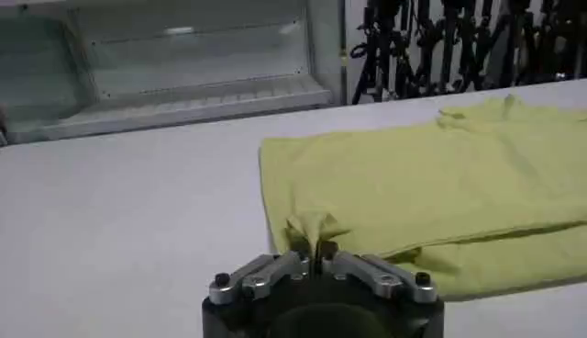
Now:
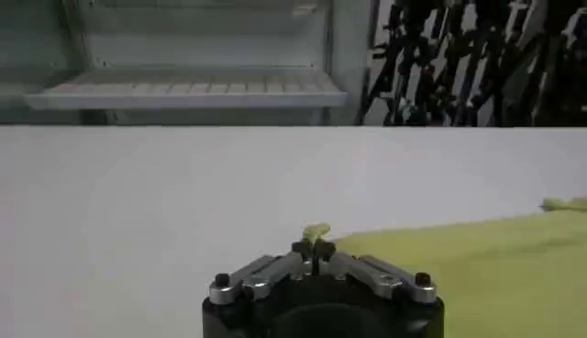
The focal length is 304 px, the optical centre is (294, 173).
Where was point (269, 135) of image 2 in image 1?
[255, 123]
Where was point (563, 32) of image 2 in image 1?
[528, 10]
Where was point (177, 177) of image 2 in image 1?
[178, 159]
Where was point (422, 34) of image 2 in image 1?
[394, 29]
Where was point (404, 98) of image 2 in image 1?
[386, 90]
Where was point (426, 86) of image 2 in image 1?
[403, 75]
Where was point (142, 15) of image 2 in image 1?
[139, 46]
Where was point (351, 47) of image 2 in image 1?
[328, 48]
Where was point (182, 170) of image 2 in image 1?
[182, 154]
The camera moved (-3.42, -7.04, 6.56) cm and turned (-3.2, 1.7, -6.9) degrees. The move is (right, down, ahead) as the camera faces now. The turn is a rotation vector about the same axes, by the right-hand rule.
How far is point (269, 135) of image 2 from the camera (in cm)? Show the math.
In image 1: (255, 123)
Lens distortion: small
Without the rotation = (255, 123) rotated by (3.2, -1.7, 6.9) degrees = (253, 100)
Shift in y = 100 - 135 = -35 px
Pixels from centre = 100 - 173 = -73 px
Depth = (focal length * move down - pixels from centre * move ahead) / shift = (304 * (-7.04) - (-73) * 6.56) / (-35) = (-2140.16 - (-478.88)) / (-35) = -1661.28 / (-35) = 47.5 cm
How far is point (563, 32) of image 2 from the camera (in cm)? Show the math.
In image 1: (528, 10)
Lens distortion: small
Without the rotation = (528, 10) rotated by (3.2, -1.7, 6.9) degrees = (539, 21)
Shift in x = 539 - 563 = -24 px
Pixels from centre = 539 - 294 = 245 px
Depth = (focal length * move right - pixels from centre * move ahead) / shift = (304 * (-3.42) - 245 * 6.56) / (-24) = (-1039.68 - 1607.2) / (-24) = -2646.88 / (-24) = 110.3 cm
